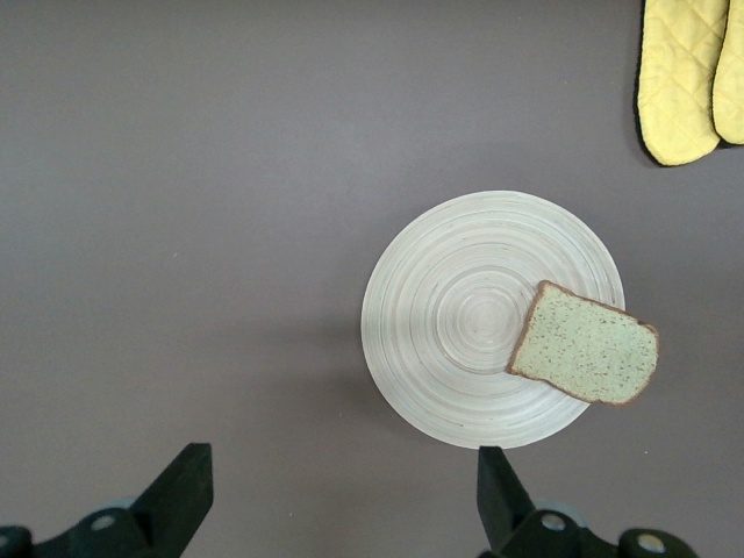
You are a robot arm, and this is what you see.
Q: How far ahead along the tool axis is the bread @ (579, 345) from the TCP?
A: 33.3 centimeters
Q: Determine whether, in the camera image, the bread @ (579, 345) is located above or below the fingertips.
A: above
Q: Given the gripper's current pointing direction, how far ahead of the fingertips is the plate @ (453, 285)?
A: 37.1 centimeters
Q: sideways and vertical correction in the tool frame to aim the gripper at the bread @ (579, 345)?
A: right by 23.6 centimeters, down by 3.5 centimeters
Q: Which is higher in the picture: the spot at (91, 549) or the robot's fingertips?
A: the robot's fingertips
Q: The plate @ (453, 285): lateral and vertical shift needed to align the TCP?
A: right by 10.2 centimeters, up by 2.8 centimeters
